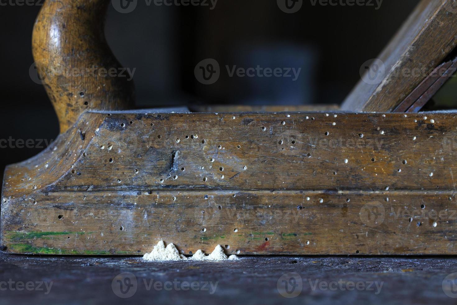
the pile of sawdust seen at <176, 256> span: 4.6 cm
